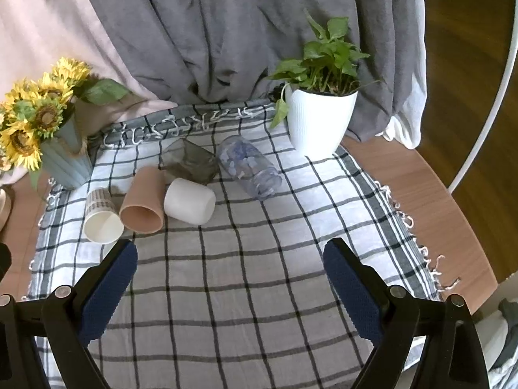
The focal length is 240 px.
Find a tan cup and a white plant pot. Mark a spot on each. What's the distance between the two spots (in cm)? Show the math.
Tan cup: pixel (150, 188), depth ≈ 39.1 cm
White plant pot: pixel (317, 119), depth ≈ 40.3 cm
Offset in the image plane ≈ 31.0 cm
Depth offset = 40.3 − 39.1 = 1.2 cm
Distance = √(offset in the image plane² + depth offset²) = √(31.0² + 1.2²) = 31.0 cm
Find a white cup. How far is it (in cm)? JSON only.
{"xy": [104, 228], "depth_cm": 37.3}
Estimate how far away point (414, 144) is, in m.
0.47
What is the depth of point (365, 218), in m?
0.37
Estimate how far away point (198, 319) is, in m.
0.29
